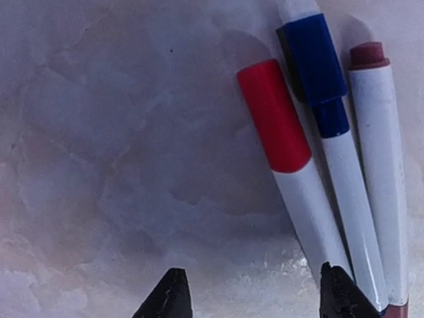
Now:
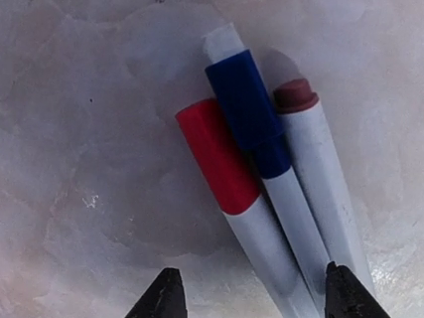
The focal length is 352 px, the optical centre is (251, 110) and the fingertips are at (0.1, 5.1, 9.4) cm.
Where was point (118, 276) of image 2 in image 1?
[178, 237]
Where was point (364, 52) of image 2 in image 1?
out of view
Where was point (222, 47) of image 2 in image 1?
[300, 8]
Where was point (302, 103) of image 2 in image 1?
[377, 61]
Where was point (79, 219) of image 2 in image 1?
[144, 174]
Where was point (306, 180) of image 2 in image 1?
[368, 136]
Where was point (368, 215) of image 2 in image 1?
[422, 177]
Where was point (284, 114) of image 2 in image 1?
[358, 70]
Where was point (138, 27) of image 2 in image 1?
out of view
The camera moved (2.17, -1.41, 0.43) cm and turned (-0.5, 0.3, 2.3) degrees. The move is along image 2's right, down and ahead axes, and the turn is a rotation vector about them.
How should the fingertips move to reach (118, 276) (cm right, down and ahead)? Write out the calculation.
In image 1: (178, 237)
Lens distortion: too large to triangulate
Estimated depth ~ 10.2 cm
Right of the camera ~ -4.4 cm
Down from the camera ~ 5.5 cm
Offset = (right, down, depth) - fingertips = (-4.4, 5.5, 10.2) - (0.1, 5.1, 9.4) = (-4.5, 0.4, 0.8) cm
Between the fingers? maybe
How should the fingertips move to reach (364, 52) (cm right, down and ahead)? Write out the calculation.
In image 1: out of view, so can't triangulate
Estimated depth ~ 10.0 cm
Right of the camera ~ 3.4 cm
Down from the camera ~ -1.7 cm
Offset = (right, down, depth) - fingertips = (3.4, -1.7, 10.0) - (0.1, 5.1, 9.4) = (3.3, -6.8, 0.6) cm
Between the fingers? no
